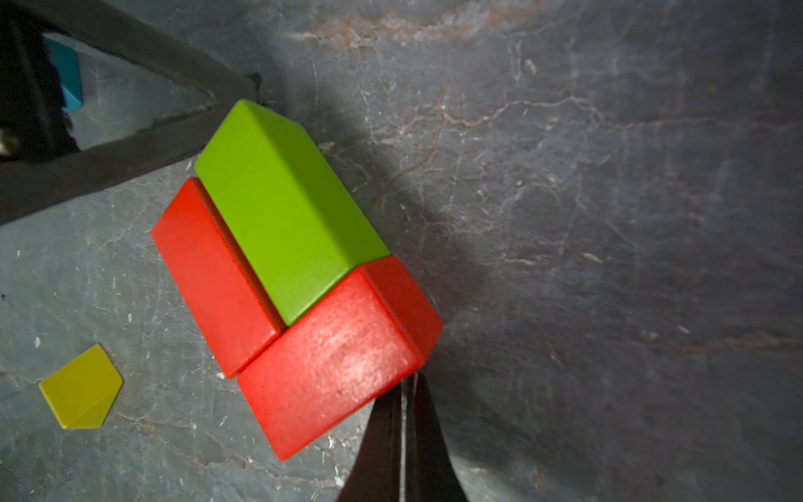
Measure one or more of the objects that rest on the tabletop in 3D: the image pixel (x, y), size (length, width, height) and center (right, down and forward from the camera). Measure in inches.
1. green block: [300, 231], [2.3, 1.3, 1.2], [-1.3, -0.6, 3.8] in

